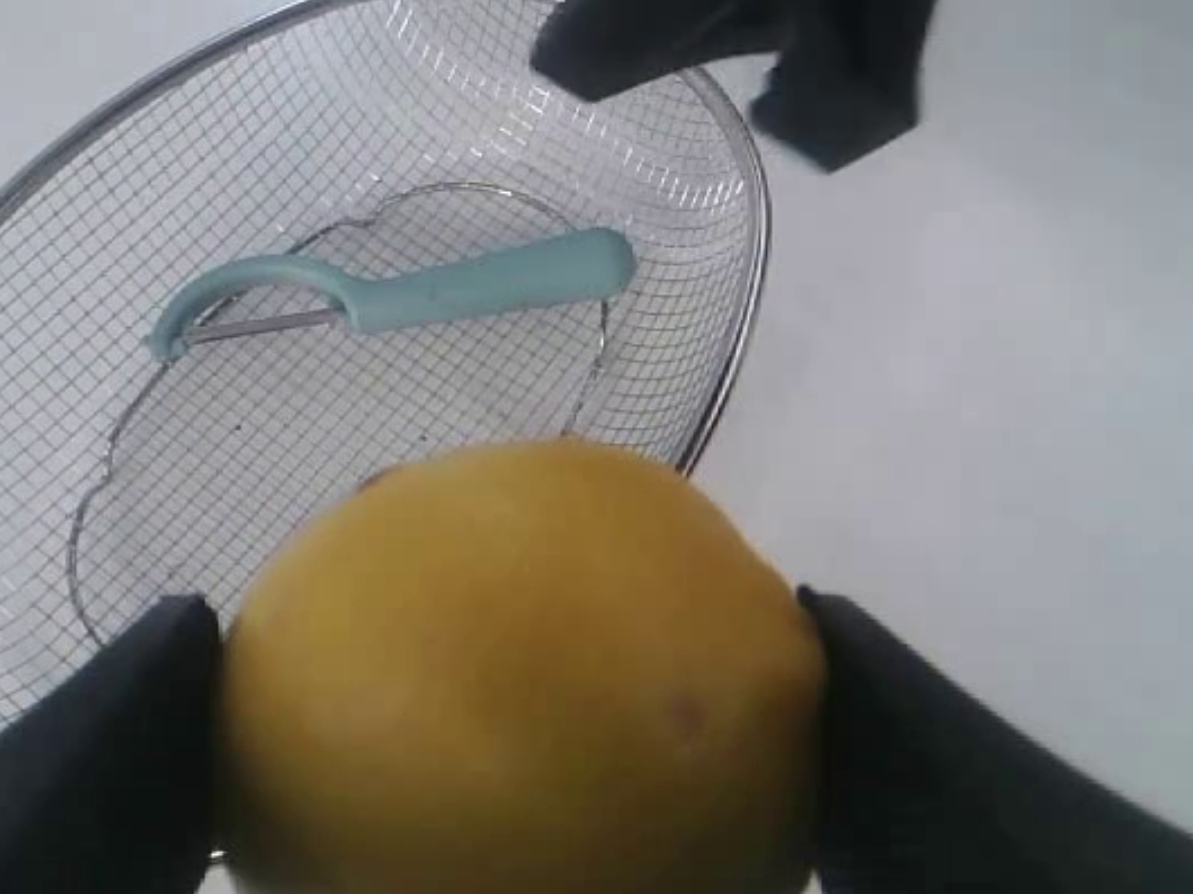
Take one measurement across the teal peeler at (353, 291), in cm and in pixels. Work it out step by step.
Real span ≈ 15.7 cm
Endpoints: (160, 316), (633, 256)
Span in the image = √((633 - 160)² + (316 - 256)²) = 477 px
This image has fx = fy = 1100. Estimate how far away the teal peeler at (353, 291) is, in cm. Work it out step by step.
Depth = focal length · real span / span in the image = 1100 · 15.7 / 477 = 36.2 cm
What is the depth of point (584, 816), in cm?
7.6
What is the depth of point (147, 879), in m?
0.097
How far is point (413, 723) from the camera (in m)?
0.092
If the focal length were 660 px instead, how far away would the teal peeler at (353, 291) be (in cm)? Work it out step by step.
Depth = focal length · real span / span in the image = 660 · 15.7 / 477 = 21.7 cm
